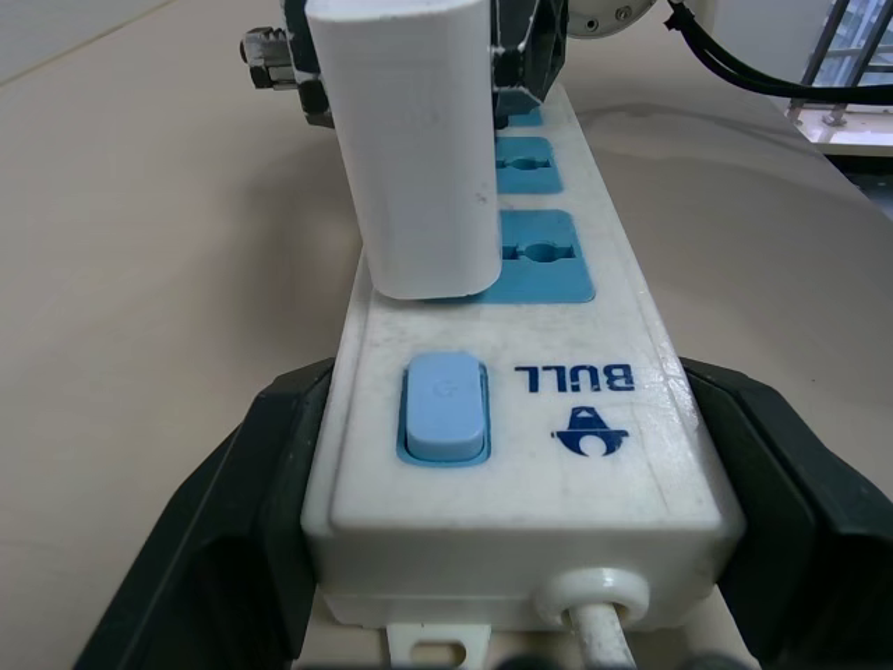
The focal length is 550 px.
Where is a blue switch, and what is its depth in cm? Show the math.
Location: (444, 390)
Opposite edges: (405, 407), (486, 407)
Size in pixels = 486 − 405 = 81 px
True size ≈ 1.1 cm
Depth = focal length × true size / size in pixels = 550 × 1.1 / 81 = 7.5 cm
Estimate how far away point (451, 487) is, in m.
0.071
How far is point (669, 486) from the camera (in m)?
0.071
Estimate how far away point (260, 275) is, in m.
0.153
